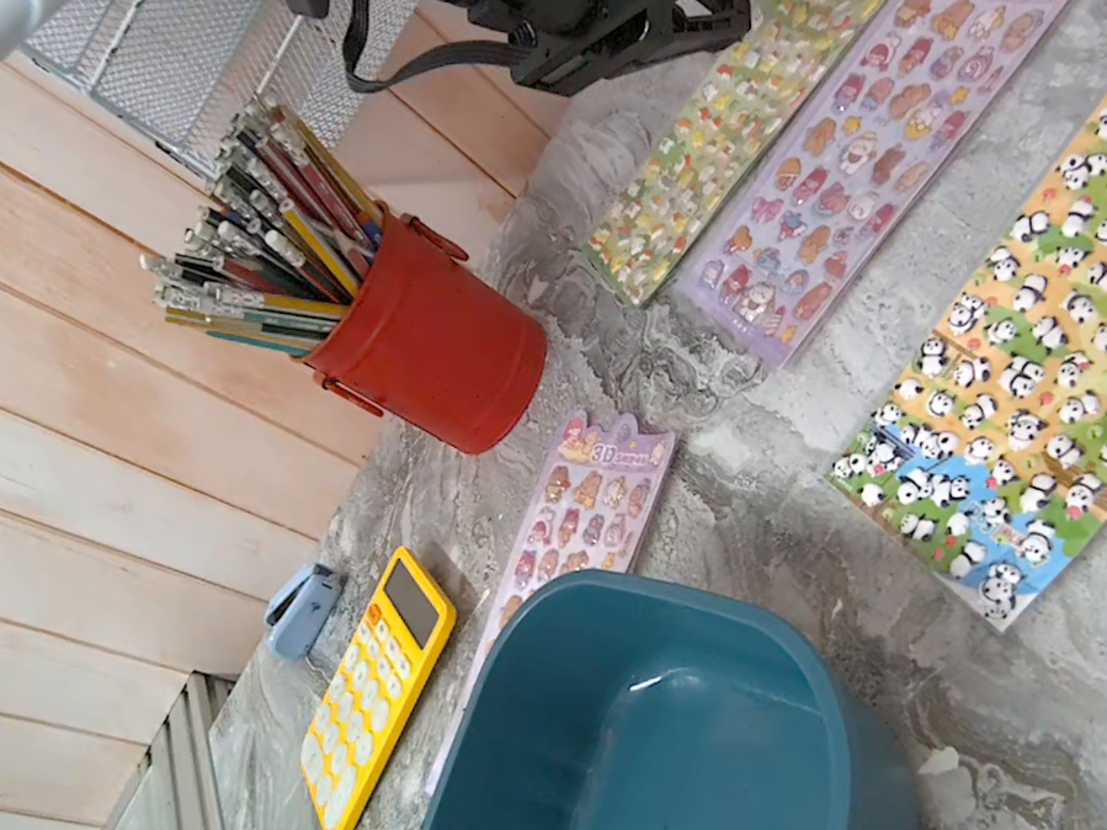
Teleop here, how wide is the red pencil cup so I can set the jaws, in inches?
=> 4.4
